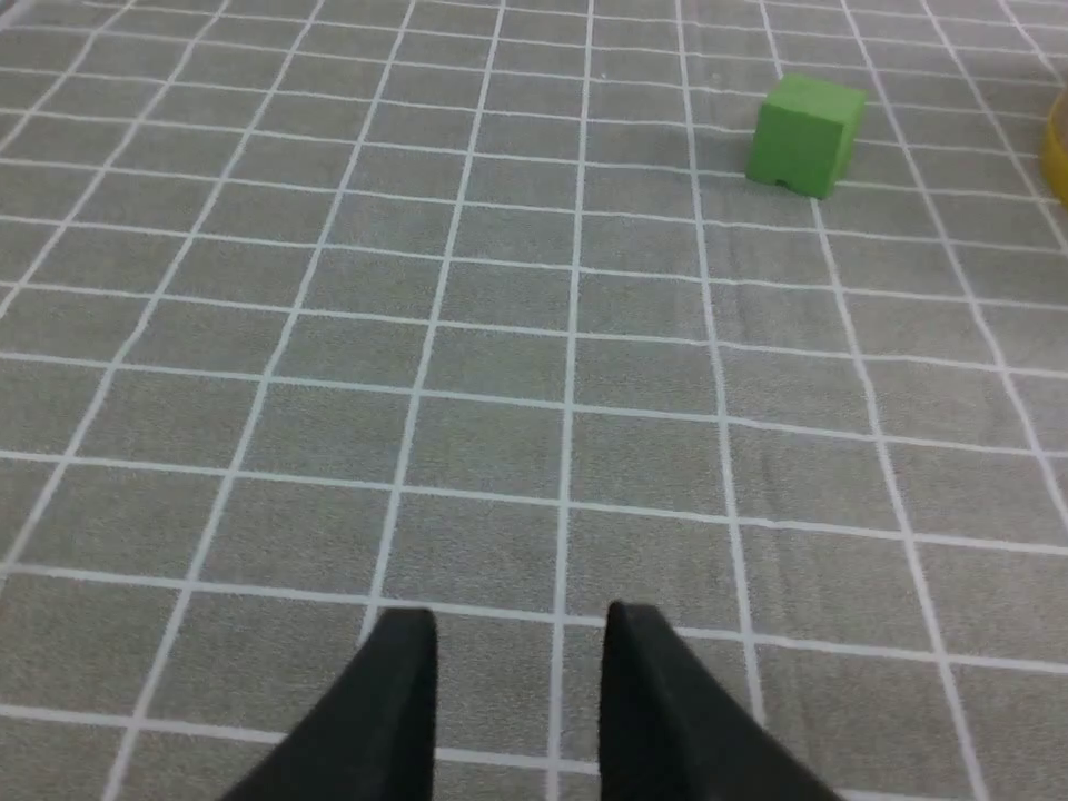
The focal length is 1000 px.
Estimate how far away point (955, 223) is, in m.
0.41
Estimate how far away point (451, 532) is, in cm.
27.9
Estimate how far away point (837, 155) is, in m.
0.41
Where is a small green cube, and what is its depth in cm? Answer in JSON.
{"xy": [811, 112], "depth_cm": 40.6}
